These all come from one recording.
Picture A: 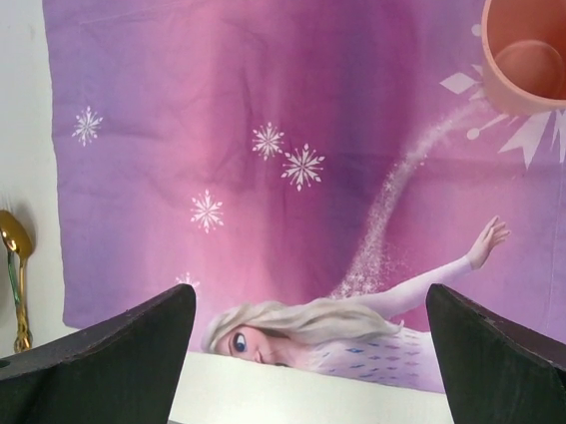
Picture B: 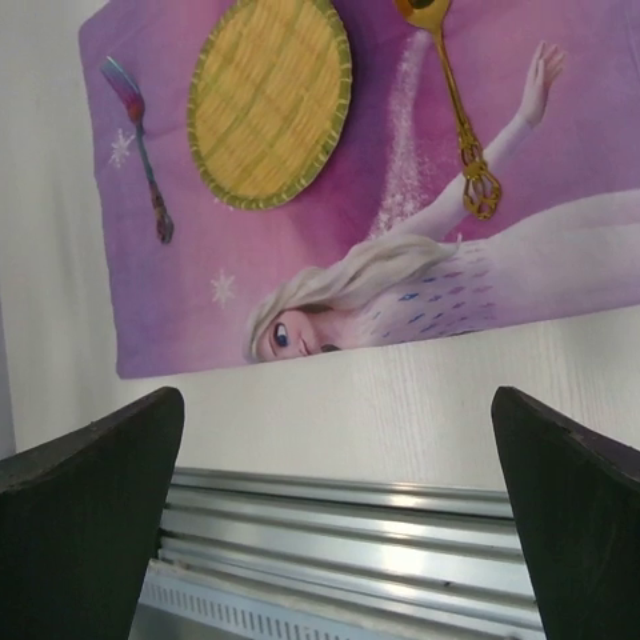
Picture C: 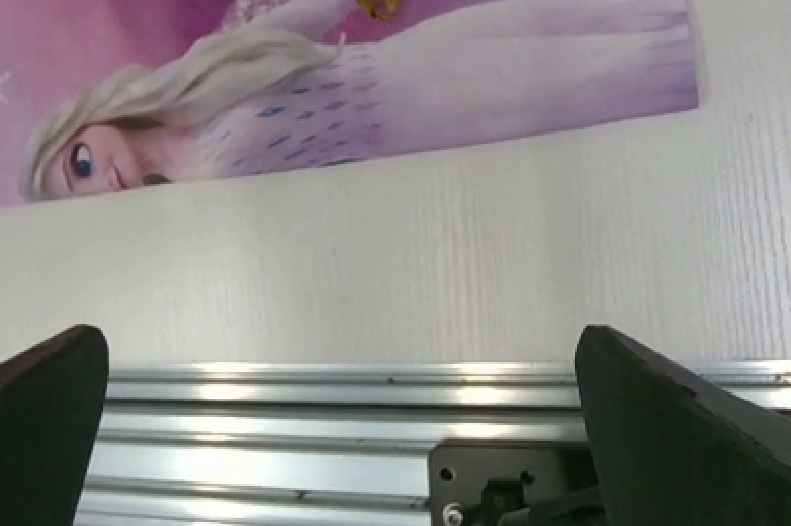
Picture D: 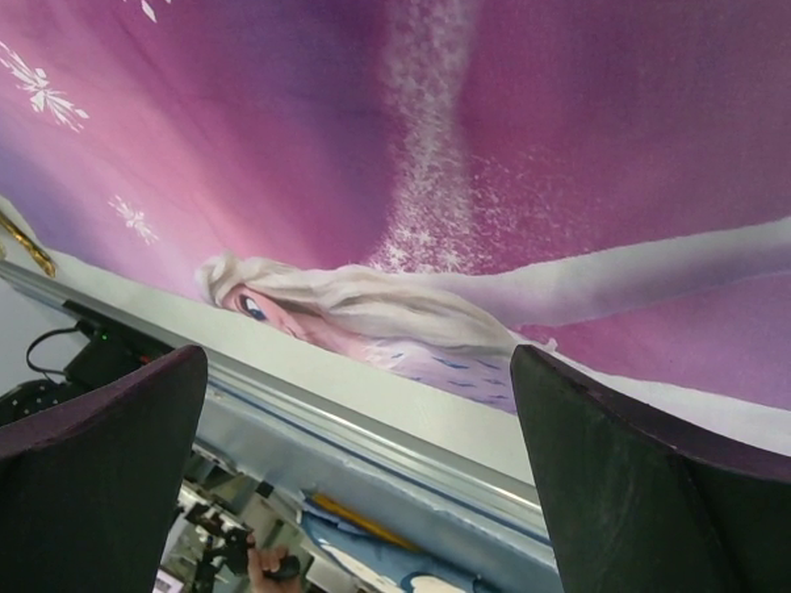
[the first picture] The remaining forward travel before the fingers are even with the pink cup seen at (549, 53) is twenty-two centimetres.
